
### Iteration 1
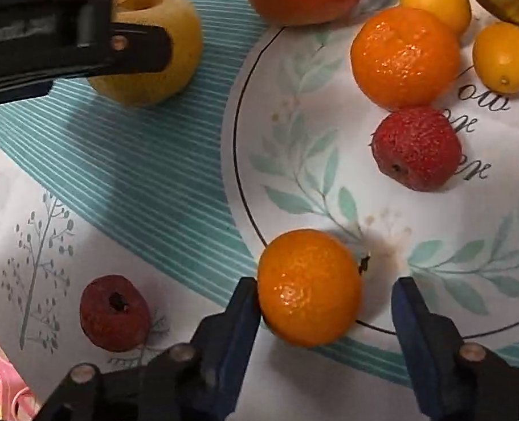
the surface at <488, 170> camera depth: 0.120 m

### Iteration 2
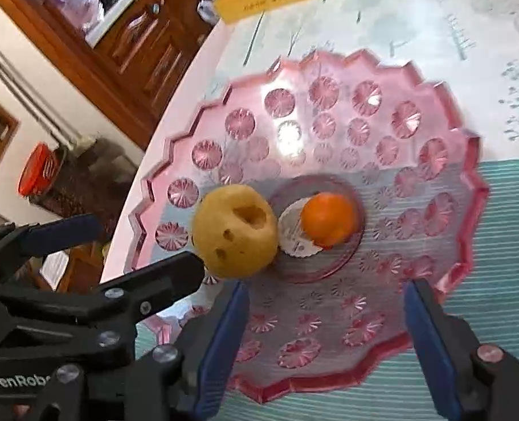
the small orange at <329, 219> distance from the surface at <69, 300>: 0.185 m

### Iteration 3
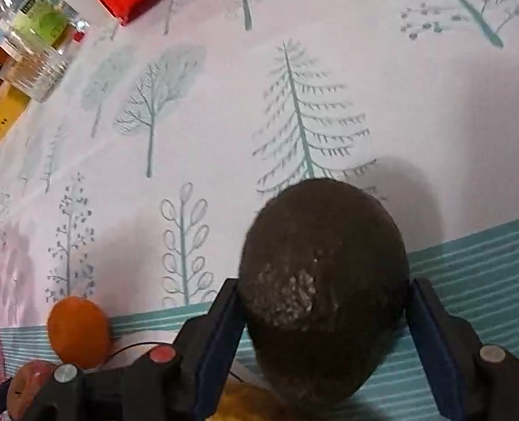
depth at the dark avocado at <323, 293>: 0.092 m
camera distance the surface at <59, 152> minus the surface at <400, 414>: 0.211 m

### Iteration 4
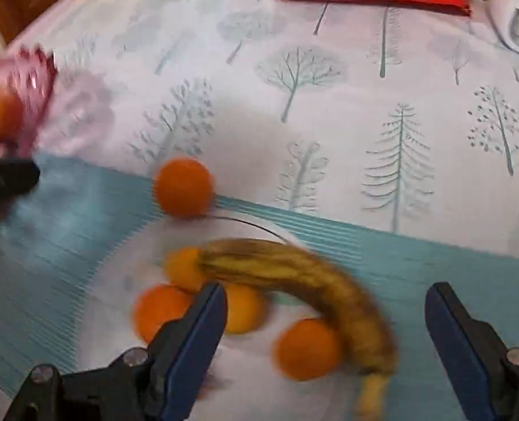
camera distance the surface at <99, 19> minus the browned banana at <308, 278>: 0.251 m
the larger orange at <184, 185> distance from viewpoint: 0.246 m
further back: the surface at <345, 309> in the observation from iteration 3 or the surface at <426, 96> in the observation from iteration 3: the surface at <426, 96> in the observation from iteration 3
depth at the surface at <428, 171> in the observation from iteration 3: 0.134 m
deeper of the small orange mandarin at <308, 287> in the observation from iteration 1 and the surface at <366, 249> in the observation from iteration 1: the surface at <366, 249> in the observation from iteration 1
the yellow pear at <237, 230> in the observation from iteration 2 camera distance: 0.242 m
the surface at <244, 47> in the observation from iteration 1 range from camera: 0.174 m
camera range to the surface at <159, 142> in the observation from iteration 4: 0.312 m
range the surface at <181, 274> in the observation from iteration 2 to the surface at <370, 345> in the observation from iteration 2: 0.101 m
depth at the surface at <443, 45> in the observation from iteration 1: 0.104 m
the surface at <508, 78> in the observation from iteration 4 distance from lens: 0.327 m
